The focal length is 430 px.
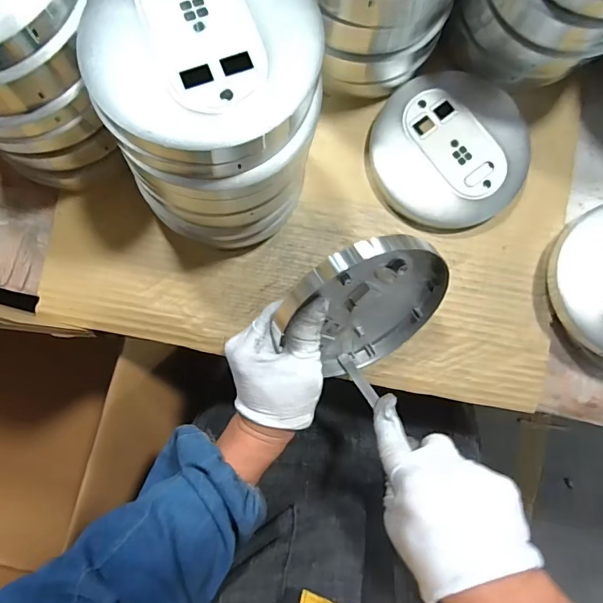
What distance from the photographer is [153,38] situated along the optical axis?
23.1 centimetres

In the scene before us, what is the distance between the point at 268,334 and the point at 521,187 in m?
0.263

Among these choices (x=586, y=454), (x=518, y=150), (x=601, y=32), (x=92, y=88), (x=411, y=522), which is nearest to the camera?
(x=92, y=88)

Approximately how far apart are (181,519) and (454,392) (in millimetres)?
249

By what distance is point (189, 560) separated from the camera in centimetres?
29.2

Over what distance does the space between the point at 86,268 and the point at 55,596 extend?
24.4 cm

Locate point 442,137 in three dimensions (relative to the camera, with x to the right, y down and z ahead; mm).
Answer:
(118, -139, 381)

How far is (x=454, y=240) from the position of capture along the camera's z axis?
396 millimetres

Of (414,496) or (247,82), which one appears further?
(414,496)

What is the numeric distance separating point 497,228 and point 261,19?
268mm

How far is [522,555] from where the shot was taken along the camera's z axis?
10.62 inches

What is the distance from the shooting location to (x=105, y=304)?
1.201 ft

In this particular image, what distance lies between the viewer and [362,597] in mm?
322

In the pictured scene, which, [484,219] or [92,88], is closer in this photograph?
[92,88]

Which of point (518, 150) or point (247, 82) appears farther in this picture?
point (518, 150)

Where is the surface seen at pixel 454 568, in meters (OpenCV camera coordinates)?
(0.088, 0.156, 0.253)

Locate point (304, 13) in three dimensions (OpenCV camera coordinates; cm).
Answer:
(0.1, -16.1, 24.7)

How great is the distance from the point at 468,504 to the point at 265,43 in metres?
0.299

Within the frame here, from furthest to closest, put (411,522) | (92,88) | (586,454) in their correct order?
(586,454) → (411,522) → (92,88)

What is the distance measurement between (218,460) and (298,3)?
0.290 meters

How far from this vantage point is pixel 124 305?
0.368 metres

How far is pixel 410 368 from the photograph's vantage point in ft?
1.262

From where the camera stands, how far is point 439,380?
38.5 cm
